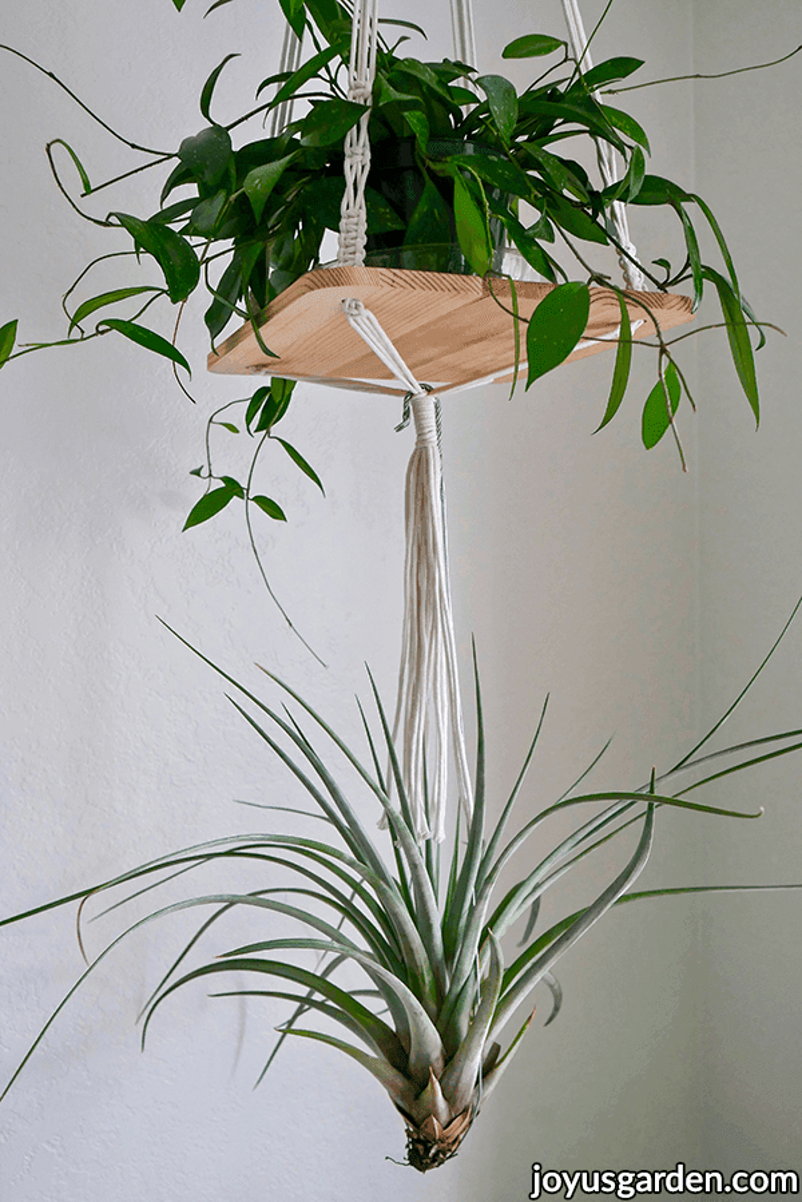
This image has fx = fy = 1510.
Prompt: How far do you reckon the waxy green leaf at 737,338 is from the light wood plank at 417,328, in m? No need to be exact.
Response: It comes to 0.18 m.

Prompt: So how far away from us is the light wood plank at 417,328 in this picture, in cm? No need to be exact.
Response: It's roughly 86 cm from the lens.

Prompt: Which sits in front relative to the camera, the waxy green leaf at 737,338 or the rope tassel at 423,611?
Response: The nearer one is the waxy green leaf.

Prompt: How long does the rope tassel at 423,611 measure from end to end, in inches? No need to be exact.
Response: I make the rope tassel at 423,611 about 13 in.

